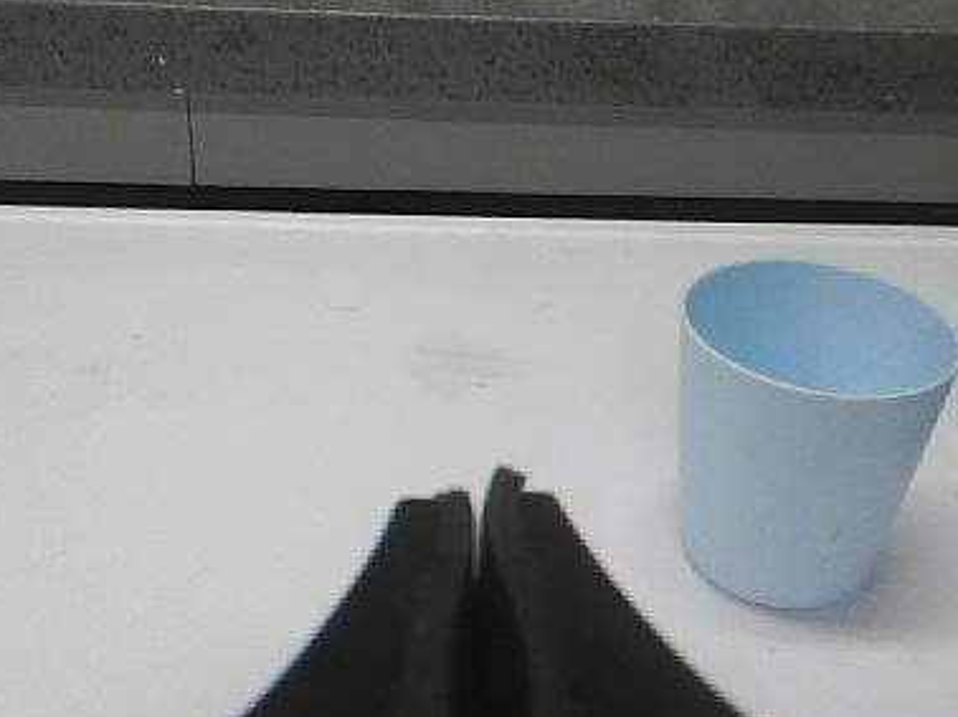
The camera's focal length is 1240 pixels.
length the cup please
Options: 10.2 centimeters | 20.4 centimeters
-> 10.2 centimeters
What would you say the width of the cup is?
Options: 6.6 centimeters | 3.1 centimeters
-> 6.6 centimeters
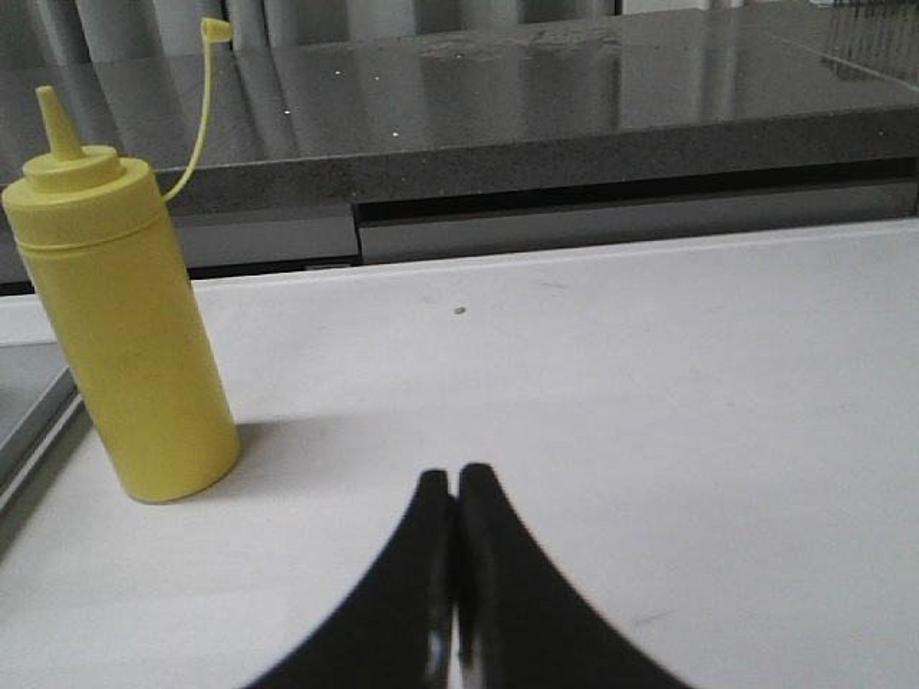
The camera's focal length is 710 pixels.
length the bottle please
Options: 74.9 centimeters | 38.6 centimeters | 19.9 centimeters
-> 19.9 centimeters
